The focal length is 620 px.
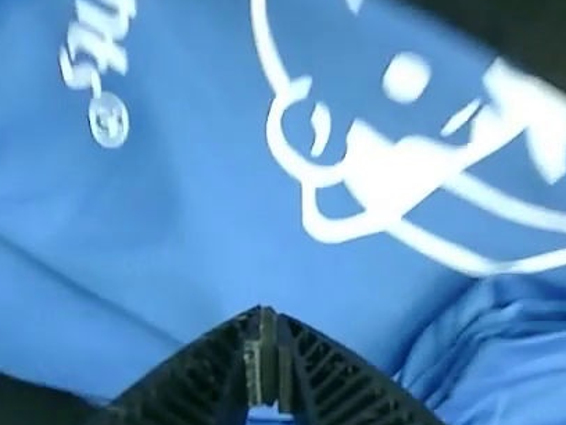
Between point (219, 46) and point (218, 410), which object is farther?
point (219, 46)

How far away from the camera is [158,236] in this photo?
19.7 centimetres

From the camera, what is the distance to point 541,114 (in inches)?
6.91

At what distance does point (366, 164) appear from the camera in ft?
0.603

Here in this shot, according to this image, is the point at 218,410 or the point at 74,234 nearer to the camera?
the point at 218,410

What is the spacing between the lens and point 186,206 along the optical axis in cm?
19.3

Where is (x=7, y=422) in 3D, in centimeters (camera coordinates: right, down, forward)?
(-9.1, 7.0, 21.1)

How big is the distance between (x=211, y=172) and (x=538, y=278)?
4.04 inches

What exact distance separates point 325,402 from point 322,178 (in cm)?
9.5

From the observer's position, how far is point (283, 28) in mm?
181

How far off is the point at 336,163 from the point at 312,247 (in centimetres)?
2.7

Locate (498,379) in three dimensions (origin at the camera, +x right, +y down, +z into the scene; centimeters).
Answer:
(6.3, 4.9, 18.0)

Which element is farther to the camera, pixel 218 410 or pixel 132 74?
pixel 132 74

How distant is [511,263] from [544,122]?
0.136 feet

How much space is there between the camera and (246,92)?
0.186 m

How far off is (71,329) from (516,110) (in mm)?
151

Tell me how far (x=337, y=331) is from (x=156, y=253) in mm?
62

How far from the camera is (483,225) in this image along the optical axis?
182mm

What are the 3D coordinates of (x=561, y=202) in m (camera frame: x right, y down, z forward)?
(0.080, -0.003, 0.178)

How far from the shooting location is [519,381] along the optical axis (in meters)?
0.180

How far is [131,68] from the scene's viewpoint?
191mm
